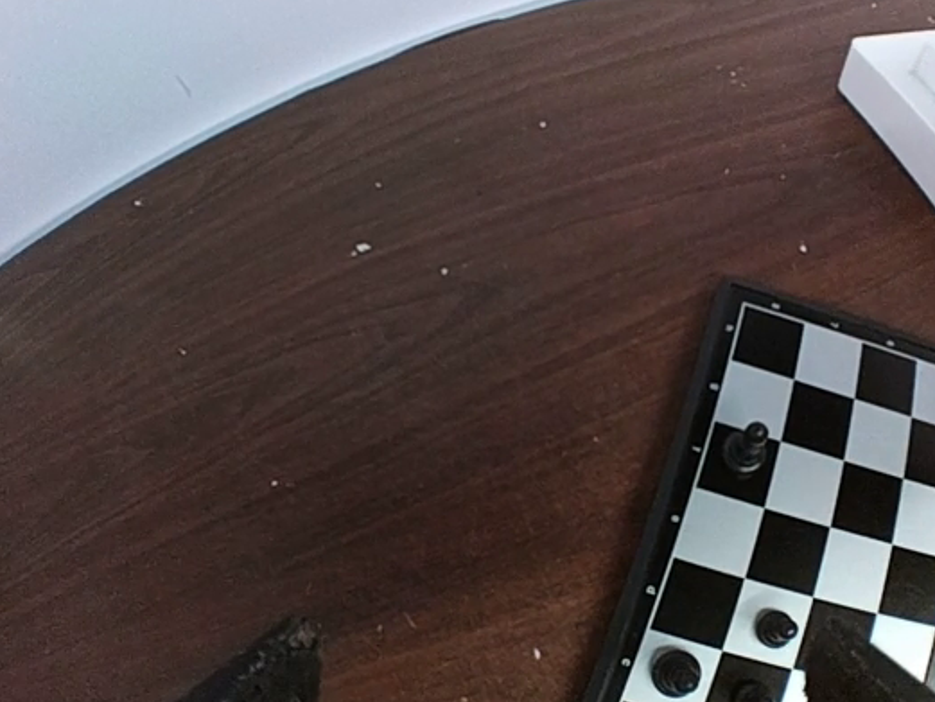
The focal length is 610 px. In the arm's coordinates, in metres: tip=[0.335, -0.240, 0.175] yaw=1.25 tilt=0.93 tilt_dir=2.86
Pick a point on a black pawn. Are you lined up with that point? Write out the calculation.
Black pawn: pixel (675, 670)
Where the gripper would land if lowered vertically: (582, 653)
Offset right in the picture ≈ 0.037 m
Offset up in the picture ≈ -0.008 m
Picture right, in the arm's axes = (cos(yaw), sin(yaw)) = (cos(1.25), sin(1.25)) = (0.315, 0.949)
Picture up, in the arm's axes = (-sin(yaw), cos(yaw)) = (-0.949, 0.315)
Move = offset right · picture right + offset up · picture up = 0.037 · (0.315, 0.949) + (-0.008) · (-0.949, 0.315) = (0.019, 0.033) m
Goal = tip + move = (0.335, -0.240) + (0.019, 0.033) = (0.354, -0.207) m
Distance to move = √(0.019² + 0.033²) = 0.038 m
Lined up (within 0.02 m)? 0.038 ≥ 0.02, so no
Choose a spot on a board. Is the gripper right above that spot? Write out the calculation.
Board: pixel (903, 516)
Where the gripper would land if lowered vertically: (582, 653)
Offset right in the picture ≈ 0.146 m
Offset up in the picture ≈ 0.049 m
Picture right, in the arm's axes = (cos(yaw), sin(yaw)) = (cos(1.25), sin(1.25)) = (0.315, 0.949)
Picture up, in the arm's axes = (-sin(yaw), cos(yaw)) = (-0.949, 0.315)
Move = offset right · picture right + offset up · picture up = 0.146 · (0.315, 0.949) + 0.049 · (-0.949, 0.315) = (-0.001, 0.154) m
Goal = tip + move = (0.335, -0.240) + (-0.001, 0.154) = (0.334, -0.086) m
Distance to move = √((-0.001)² + 0.154²) = 0.154 m
Lined up (within 0.02 m)? 0.154 ≥ 0.02, so no
